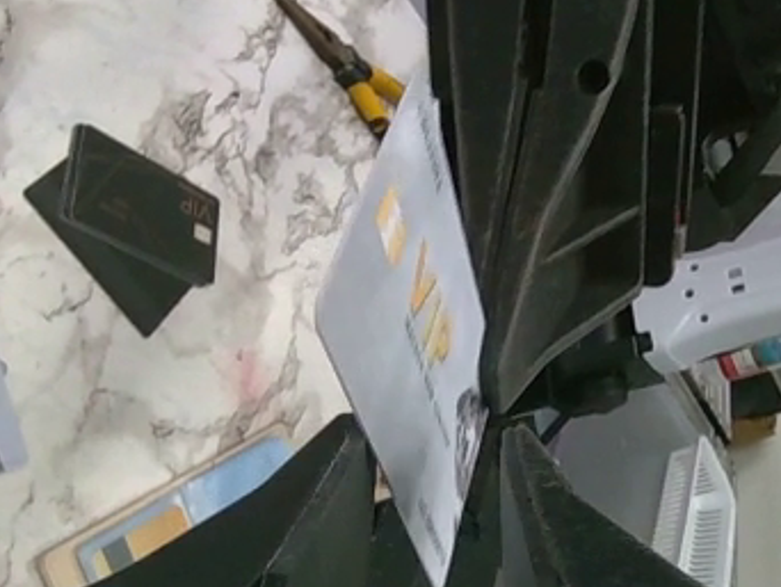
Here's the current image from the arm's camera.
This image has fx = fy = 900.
Putting the pale VIP card at column 398, row 314 and the black card at column 124, row 199 in a lunchbox without changing their sideways order in the image, on which side does the pale VIP card at column 398, row 314 end up: right or left? Return JSON.
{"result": "right"}
If the photo were a map with north at the top, would the black card at column 124, row 199 be north of the pale VIP card at column 398, row 314? Return JSON.
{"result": "yes"}
If you index the photo as a matrix with rows counted from the top, does the pale VIP card at column 398, row 314 sit in a later row than the black card at column 124, row 199? Return JSON.
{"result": "yes"}
If you flipped this picture across its vertical axis, on which side of the black card at column 124, row 199 would the pale VIP card at column 398, row 314 be: right or left? Return JSON.
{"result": "left"}
